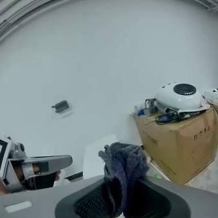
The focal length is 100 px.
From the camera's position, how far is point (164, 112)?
72.8 centimetres

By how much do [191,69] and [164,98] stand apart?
4.148ft

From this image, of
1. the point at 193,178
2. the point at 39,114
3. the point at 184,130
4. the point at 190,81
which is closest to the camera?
the point at 184,130

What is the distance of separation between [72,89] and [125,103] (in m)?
0.69

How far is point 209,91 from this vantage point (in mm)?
1249

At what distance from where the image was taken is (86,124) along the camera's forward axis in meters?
1.25

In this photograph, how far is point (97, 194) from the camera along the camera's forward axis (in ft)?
0.21

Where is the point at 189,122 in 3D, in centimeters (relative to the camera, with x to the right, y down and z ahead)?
(51.7, 7.1, 49.0)

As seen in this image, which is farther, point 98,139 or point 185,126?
point 98,139

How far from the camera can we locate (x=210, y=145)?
50.6cm

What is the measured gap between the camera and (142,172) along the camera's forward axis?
0.08 m

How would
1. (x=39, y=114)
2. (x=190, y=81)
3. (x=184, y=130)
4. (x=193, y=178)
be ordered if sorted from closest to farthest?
(x=184, y=130)
(x=193, y=178)
(x=39, y=114)
(x=190, y=81)

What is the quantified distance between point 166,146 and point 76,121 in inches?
42.06

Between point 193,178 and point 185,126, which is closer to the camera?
point 185,126

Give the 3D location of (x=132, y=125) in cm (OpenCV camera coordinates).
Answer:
(33.5, 23.5, 130.9)

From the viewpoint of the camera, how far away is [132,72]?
1.23 m

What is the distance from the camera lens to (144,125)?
951mm

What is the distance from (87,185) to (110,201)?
3.5 centimetres

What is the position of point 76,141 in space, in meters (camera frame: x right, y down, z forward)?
(-0.461, 0.438, 1.263)

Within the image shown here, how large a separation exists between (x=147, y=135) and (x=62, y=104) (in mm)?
1079

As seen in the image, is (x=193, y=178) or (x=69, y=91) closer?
(x=193, y=178)

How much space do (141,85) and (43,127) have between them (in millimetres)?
1455

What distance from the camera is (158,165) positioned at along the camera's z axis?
875 millimetres
